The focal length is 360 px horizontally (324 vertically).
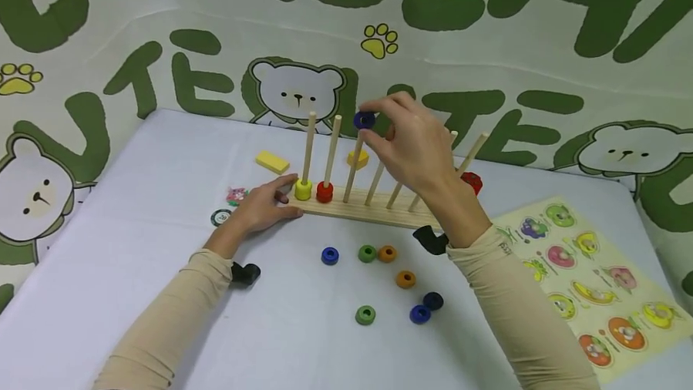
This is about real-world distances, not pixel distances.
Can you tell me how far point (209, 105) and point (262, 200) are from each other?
32.1 cm

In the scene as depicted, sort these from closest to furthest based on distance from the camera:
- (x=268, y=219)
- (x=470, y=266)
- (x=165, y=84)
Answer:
(x=470, y=266), (x=268, y=219), (x=165, y=84)

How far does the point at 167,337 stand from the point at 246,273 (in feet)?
0.501

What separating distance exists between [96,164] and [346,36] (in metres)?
0.505

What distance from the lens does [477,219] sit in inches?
15.41

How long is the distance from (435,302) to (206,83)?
0.600 meters

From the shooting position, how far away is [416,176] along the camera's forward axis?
0.390 m

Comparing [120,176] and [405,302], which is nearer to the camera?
[405,302]

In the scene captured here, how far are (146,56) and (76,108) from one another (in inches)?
6.17

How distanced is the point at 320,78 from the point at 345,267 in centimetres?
37.4

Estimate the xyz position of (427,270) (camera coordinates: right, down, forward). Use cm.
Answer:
(13.1, 13.8, 59.0)

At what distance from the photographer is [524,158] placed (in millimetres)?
769

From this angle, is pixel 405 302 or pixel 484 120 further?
pixel 484 120

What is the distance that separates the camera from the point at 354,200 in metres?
0.636

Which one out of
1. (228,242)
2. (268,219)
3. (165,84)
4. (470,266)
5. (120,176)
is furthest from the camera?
(165,84)

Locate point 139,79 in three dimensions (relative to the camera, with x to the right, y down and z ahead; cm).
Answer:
(-37.6, -23.3, 62.8)

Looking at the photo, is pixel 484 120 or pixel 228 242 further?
pixel 484 120

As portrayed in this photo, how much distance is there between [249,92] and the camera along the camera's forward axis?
690mm

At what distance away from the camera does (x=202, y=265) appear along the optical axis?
42.9 centimetres

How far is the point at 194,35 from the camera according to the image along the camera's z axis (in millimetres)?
608

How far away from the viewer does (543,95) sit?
63.6 centimetres

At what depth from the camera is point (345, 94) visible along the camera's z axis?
67.6 cm

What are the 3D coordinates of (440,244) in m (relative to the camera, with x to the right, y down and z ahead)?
(0.110, 0.066, 0.433)
